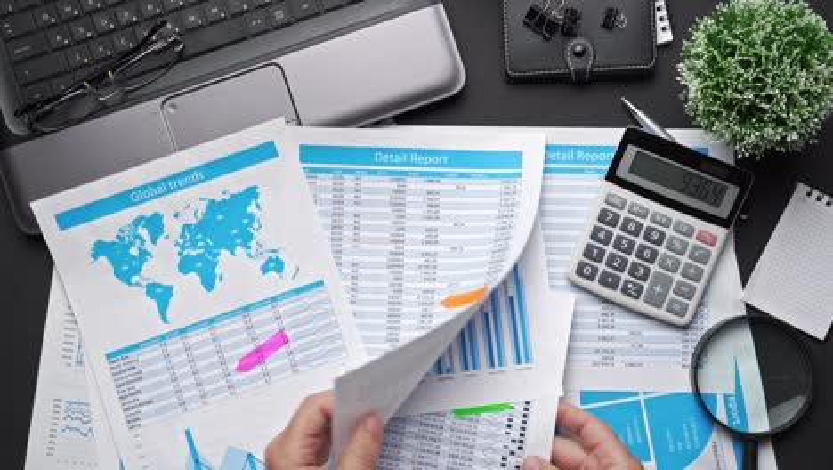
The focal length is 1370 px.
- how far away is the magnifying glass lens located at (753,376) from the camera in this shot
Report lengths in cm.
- The depth is 105.5 cm.
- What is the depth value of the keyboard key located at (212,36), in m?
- The depth is 1.049 m.
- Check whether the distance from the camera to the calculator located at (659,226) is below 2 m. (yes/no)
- yes
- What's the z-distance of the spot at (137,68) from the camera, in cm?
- Roughly 105.4 cm from the viewpoint.
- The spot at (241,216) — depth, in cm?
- That's 106.7 cm.
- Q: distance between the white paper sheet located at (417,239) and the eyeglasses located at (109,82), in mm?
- They're about 265 mm apart.
